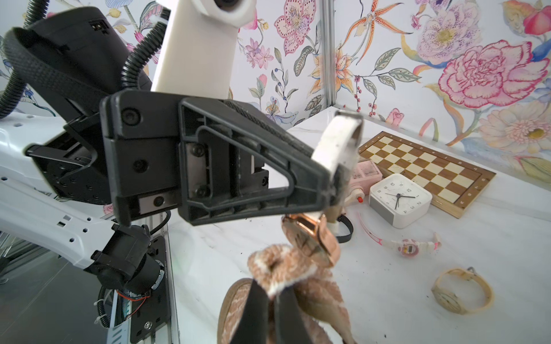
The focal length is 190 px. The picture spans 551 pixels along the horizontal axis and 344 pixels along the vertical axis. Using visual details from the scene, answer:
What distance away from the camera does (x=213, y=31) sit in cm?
10.0

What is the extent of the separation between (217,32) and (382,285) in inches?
15.61

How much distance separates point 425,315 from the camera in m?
0.281

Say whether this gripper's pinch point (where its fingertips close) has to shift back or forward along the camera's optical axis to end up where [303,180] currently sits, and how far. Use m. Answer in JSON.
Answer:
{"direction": "back", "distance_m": 0.024}

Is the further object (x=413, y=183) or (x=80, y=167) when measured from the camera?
(x=413, y=183)

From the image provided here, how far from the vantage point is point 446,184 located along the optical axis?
39.3cm

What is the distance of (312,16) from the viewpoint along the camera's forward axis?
669 millimetres

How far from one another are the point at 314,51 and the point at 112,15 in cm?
61.2

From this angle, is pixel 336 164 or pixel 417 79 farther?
pixel 417 79

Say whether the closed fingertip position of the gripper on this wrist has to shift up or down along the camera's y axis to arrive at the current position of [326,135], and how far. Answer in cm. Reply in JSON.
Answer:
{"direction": "up", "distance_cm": 6.1}

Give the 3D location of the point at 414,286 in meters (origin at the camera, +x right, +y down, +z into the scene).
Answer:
(0.233, 0.181, 0.308)

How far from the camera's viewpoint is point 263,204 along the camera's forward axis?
87 mm

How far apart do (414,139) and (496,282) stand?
35.9 centimetres

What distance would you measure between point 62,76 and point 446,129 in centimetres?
72.4

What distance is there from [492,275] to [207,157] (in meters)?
0.453

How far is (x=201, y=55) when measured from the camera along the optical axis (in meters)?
0.102

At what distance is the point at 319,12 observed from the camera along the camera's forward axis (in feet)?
2.206

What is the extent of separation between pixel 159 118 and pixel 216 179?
0.036 m

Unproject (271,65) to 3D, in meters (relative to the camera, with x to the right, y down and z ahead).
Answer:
(0.008, -0.328, 0.681)

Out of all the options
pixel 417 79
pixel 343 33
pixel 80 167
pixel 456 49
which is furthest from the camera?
pixel 343 33

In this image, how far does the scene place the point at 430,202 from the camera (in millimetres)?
375

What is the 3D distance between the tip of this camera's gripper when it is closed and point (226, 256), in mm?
370

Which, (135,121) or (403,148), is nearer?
(135,121)

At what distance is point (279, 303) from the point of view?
0.068 meters

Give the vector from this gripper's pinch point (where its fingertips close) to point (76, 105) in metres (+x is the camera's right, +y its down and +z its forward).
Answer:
(-0.124, -0.086, 0.028)

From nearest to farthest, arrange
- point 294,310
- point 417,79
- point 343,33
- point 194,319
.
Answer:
point 294,310, point 194,319, point 417,79, point 343,33

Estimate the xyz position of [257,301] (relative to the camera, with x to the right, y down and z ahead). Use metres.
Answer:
(-0.004, 0.046, 0.069)
